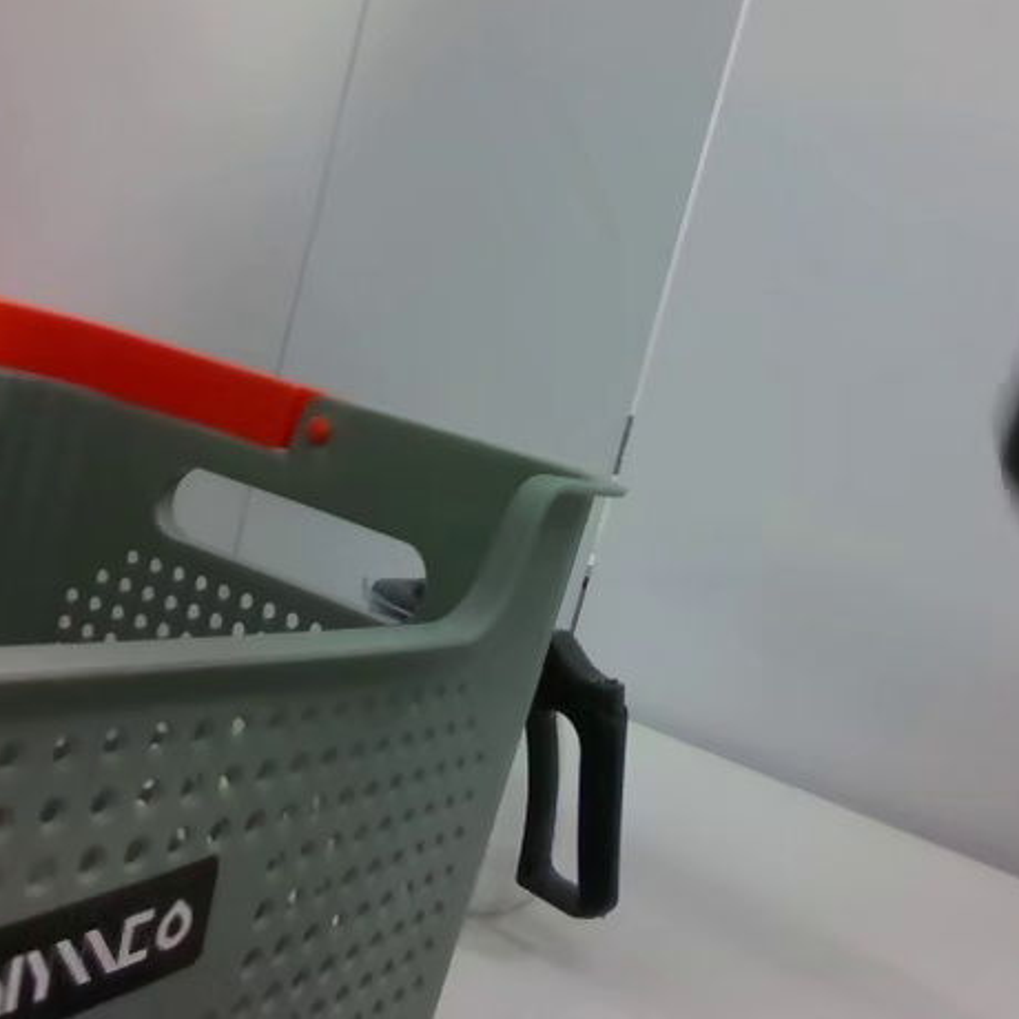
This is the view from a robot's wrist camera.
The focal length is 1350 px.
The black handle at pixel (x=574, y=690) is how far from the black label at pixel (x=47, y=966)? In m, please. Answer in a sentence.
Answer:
The straight-line distance between the black label at pixel (x=47, y=966) and the black handle at pixel (x=574, y=690) is 0.316m.
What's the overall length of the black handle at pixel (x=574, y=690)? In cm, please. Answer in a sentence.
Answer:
In the real world, the longest dimension of the black handle at pixel (x=574, y=690) is about 10.3cm.
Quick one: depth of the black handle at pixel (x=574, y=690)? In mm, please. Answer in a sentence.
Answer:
The black handle at pixel (x=574, y=690) has a depth from the camera of 518mm.
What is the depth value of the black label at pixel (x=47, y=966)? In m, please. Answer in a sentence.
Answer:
Seen from the camera, the black label at pixel (x=47, y=966) lies at a depth of 0.222m.
